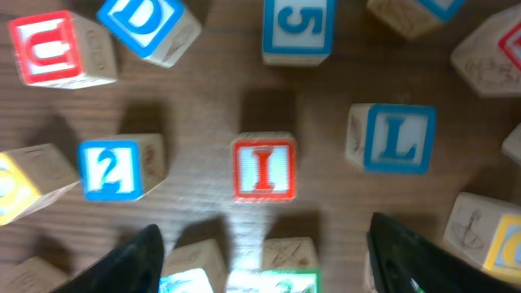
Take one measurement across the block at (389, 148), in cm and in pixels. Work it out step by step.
True size: about 3.1 cm
Opposite edges: (388, 173), (392, 105)
Size in the image = sqrt((392 - 388)^2 + (173 - 105)^2) = 68 px
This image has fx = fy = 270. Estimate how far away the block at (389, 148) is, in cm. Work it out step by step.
Distance from the camera = focal length * true size / size in the image = 270 * 3.1 / 68 = 12.3 cm
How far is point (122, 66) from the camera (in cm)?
15.1
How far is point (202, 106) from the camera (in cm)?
15.2
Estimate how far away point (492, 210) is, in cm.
12.8
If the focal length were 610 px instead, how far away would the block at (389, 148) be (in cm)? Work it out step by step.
Distance from the camera = focal length * true size / size in the image = 610 * 3.1 / 68 = 27.8 cm
